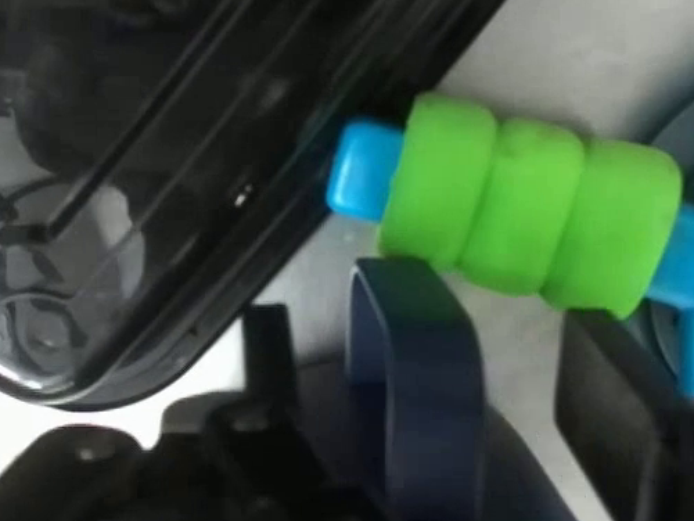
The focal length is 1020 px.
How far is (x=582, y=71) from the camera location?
227 mm

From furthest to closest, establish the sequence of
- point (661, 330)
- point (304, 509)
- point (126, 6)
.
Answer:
point (661, 330), point (126, 6), point (304, 509)

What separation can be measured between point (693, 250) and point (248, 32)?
0.089 m

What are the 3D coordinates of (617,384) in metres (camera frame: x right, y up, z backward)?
(0.039, -0.018, -0.152)

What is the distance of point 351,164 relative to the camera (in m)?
0.174

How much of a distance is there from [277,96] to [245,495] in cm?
8.3

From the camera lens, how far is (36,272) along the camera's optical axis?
0.175 metres

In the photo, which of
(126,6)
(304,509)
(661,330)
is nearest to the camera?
(304,509)

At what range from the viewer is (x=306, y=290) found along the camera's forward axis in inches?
8.94

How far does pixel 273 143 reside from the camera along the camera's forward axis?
0.567 feet

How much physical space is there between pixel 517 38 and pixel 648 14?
2.8 cm

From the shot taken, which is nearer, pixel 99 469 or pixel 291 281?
pixel 99 469

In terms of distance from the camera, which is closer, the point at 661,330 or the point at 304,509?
the point at 304,509

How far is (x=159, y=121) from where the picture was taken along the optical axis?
17.0 cm

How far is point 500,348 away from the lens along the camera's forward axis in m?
0.243

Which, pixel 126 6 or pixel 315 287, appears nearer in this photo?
pixel 126 6

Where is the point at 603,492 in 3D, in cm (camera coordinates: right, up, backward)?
(3.8, -3.5, -15.9)

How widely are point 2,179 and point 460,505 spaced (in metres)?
0.093

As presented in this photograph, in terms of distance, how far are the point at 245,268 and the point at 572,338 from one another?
0.057 metres

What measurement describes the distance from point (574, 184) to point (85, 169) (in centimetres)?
8.4

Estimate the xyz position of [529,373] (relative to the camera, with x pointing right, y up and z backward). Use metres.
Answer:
(0.042, -0.027, -0.245)

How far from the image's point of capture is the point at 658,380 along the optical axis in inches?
5.74

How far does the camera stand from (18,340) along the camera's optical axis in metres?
0.178
